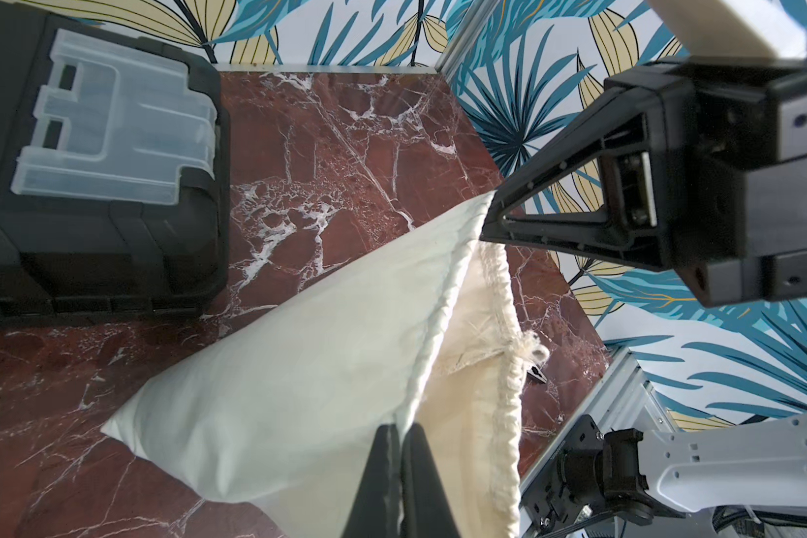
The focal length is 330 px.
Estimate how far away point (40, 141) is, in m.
0.21
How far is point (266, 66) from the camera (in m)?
0.58
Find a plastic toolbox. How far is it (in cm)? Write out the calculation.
Location: (78, 141)
Opposite edges: (77, 21), (77, 322)
Apparent span = 322 - 21 = 301 px
Real span ≈ 21.2 cm
Depth = focal length × real span / apparent span = 330 × 21.2 / 301 = 23.2 cm
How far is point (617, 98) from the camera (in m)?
0.13
